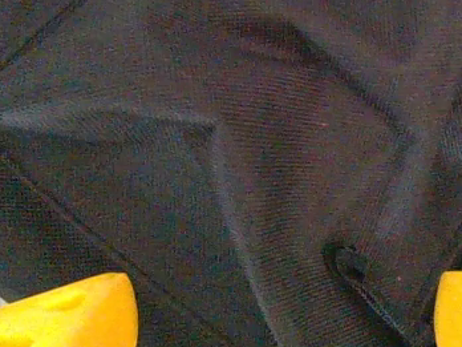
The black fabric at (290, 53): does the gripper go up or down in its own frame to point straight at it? up
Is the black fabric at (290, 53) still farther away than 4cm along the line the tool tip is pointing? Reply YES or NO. YES
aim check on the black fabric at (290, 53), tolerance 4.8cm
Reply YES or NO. YES
